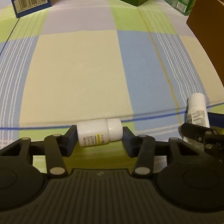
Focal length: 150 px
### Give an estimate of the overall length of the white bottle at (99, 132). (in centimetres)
Maybe 4.6cm.

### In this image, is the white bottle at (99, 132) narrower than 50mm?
yes

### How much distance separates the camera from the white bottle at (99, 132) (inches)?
The white bottle at (99, 132) sits about 5.6in away.

